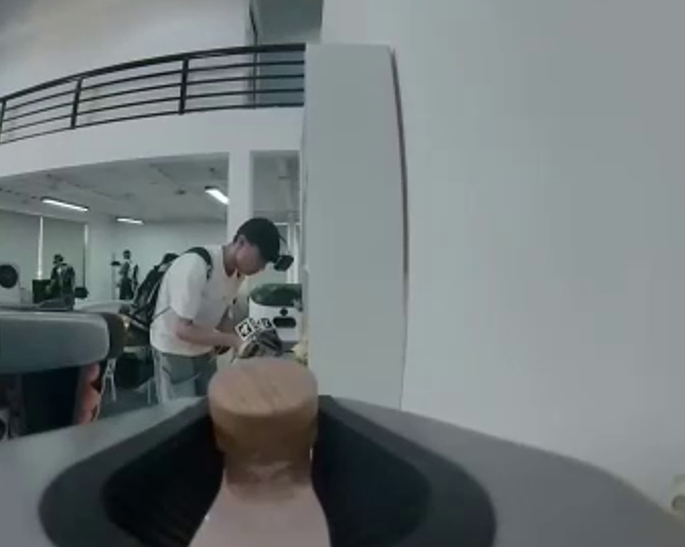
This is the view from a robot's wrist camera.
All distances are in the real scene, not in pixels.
<question>Between the spot at (361, 347) and the spot at (323, 154), how far is it?</question>
<answer>49.3 cm.</answer>
<question>Under 540 cm from the camera, the spot at (288, 49)?</question>
<answer>Yes.</answer>
<question>Tell me how far into the scene the spot at (323, 154) sits, measured from the camera.</question>
<answer>72.6 cm.</answer>
<question>I'd like the distance from the camera to the spot at (195, 304).</question>
<answer>108.6 cm.</answer>
<question>the depth at the spot at (440, 120)?</question>
<answer>52.7 cm.</answer>
<question>am i right that the spot at (280, 152) is further from camera than the spot at (471, 250)</question>
<answer>Yes.</answer>
<question>Please determine how far apart the spot at (195, 304) and the spot at (471, 250) are.</question>
<answer>99.2 cm.</answer>
<question>How far is it from the spot at (280, 152) over to the spot at (288, 49)?</question>
<answer>116.5 cm.</answer>
